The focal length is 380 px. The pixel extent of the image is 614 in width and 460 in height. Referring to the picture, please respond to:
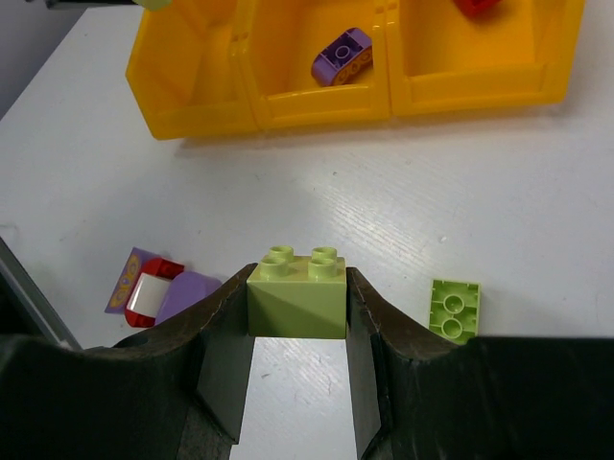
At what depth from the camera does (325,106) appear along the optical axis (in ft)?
1.026

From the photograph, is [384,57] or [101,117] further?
[101,117]

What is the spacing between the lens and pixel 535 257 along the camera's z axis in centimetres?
26.2

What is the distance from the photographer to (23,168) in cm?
49.0

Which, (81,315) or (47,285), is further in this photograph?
(47,285)

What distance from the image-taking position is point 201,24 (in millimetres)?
433

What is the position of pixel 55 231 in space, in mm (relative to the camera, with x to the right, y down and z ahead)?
(-302, 4, 435)

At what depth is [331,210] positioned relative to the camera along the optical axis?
32.4 cm

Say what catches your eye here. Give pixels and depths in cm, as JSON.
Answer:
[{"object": "small yellow-green studded plastic brick", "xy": [297, 290], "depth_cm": 11.9}]

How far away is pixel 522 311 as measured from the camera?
255mm

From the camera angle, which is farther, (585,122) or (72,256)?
(72,256)

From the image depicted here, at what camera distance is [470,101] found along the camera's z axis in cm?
27.7

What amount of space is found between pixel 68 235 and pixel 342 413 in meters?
0.360

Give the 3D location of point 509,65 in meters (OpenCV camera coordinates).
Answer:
(0.137, -0.114, 0.261)

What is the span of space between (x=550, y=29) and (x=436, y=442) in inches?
12.22

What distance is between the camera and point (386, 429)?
6.4 cm

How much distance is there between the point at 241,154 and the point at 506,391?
36.5 centimetres

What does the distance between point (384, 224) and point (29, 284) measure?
1.328 feet
